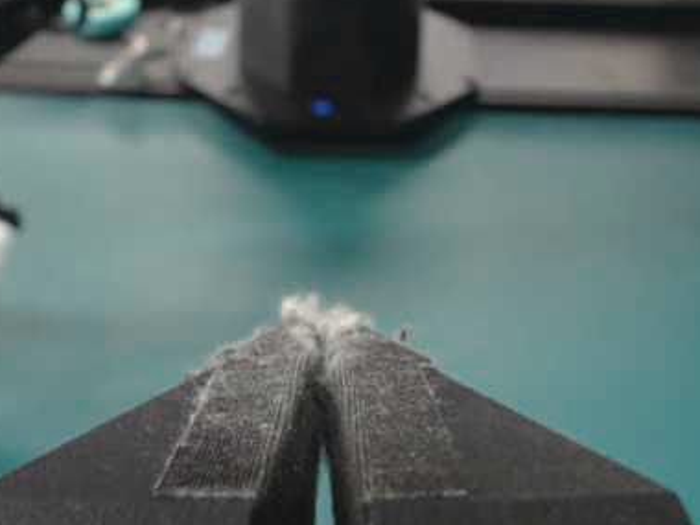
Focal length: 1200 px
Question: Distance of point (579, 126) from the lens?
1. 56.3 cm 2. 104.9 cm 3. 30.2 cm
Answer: 1.

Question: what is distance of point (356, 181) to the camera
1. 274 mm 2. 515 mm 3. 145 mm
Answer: 2.

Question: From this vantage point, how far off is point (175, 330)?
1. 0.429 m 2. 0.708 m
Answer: 1.

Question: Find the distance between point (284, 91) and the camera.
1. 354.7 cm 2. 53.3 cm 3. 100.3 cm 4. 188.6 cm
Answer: 2.

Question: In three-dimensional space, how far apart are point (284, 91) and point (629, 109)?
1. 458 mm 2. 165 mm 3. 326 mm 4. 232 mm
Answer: 2.

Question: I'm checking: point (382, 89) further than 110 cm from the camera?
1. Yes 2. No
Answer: 2.

